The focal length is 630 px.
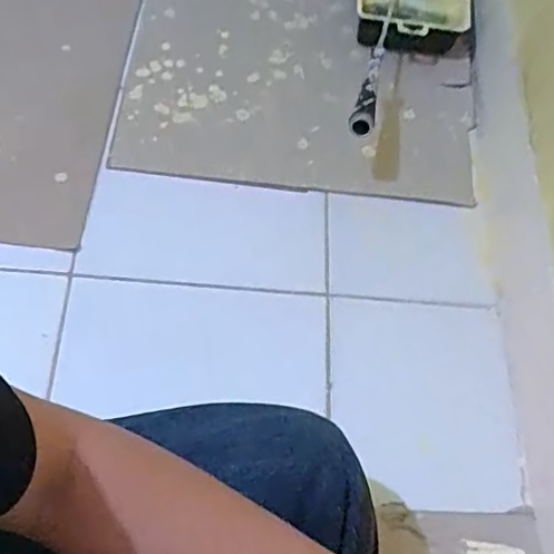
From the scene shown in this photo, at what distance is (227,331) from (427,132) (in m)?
0.385

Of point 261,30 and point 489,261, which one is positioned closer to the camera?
point 489,261

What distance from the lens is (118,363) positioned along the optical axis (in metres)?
0.726

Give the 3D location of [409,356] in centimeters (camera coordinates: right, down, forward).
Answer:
(15.0, 9.3, 72.8)

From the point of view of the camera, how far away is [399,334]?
73.4cm

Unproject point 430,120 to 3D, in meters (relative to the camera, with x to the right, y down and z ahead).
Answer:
(0.199, -0.201, 0.889)

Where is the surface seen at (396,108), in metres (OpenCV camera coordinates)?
(0.153, -0.216, 0.883)

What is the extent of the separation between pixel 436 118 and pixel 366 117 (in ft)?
0.594

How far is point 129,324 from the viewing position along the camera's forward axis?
2.369 ft

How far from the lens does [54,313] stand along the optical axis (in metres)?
0.680

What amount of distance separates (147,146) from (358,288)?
0.314 metres

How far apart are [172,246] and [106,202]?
0.322ft

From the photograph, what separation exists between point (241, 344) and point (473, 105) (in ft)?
1.519

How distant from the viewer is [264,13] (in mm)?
949

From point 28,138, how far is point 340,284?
16.47 inches

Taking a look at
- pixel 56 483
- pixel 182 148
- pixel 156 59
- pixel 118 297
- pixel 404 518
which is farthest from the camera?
pixel 156 59

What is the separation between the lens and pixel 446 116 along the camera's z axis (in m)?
0.893

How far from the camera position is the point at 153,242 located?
807mm

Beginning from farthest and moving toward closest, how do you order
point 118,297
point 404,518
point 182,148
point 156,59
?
point 156,59 > point 182,148 > point 118,297 > point 404,518

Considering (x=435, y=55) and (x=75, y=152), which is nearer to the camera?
(x=75, y=152)

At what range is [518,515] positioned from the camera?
24.64 inches

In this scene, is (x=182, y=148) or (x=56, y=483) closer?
(x=56, y=483)

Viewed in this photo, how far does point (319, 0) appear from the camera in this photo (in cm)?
95.7
